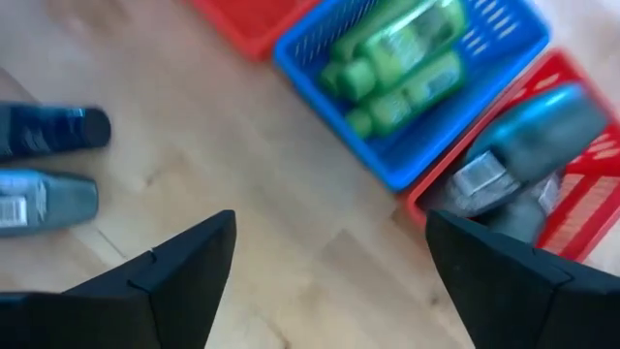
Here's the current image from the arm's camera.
The distance of the red basket located at [581, 213] from the surface at [240, 171] is about 24.8 cm.
Seen from the camera, the blue basket located at [484, 87] lies at a depth of 21.1 cm.
From where the picture was taken, the surface at [44, 163] is about 21.3 cm away.
In this image, the depth of the red basket located at [581, 213] is roughly 22.4 cm.
In camera coordinates, the surface at [339, 245] has a depth of 24.0 cm.
From where the picture was taken, the surface at [236, 212] is about 23.0 cm away.
